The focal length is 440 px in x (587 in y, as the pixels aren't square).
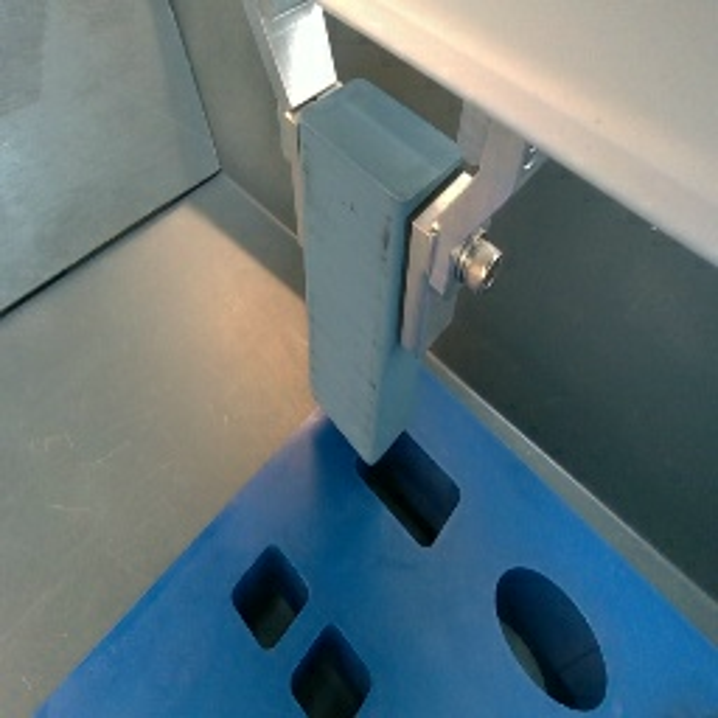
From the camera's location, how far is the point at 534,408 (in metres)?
0.265

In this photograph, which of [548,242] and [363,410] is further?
[548,242]

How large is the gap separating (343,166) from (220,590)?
0.126 meters

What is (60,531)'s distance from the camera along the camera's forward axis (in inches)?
8.65

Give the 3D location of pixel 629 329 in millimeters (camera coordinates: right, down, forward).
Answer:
(143, -11, 222)

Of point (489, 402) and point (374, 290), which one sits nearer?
point (374, 290)

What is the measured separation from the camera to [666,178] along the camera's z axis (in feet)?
0.209

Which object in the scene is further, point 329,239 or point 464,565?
point 464,565

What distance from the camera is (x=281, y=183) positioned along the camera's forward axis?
13.23 inches

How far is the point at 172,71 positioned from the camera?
13.76 inches

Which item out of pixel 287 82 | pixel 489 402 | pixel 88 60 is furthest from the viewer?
pixel 88 60

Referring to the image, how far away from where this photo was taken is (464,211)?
0.346 feet

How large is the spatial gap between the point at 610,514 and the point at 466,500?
0.382 ft

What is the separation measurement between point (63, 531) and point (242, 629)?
0.401 ft

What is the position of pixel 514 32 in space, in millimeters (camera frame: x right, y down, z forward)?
(27, -40, 71)

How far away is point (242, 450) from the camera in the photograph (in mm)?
251

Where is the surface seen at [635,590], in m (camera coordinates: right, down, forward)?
(0.118, 0.072, 0.180)

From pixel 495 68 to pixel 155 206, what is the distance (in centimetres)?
32.1

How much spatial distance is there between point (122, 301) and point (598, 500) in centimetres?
31.7

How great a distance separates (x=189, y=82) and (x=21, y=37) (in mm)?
110

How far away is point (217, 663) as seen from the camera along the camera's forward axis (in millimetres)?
155

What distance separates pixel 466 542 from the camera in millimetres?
184

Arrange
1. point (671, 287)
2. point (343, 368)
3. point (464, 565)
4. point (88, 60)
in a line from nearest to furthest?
point (343, 368), point (464, 565), point (671, 287), point (88, 60)
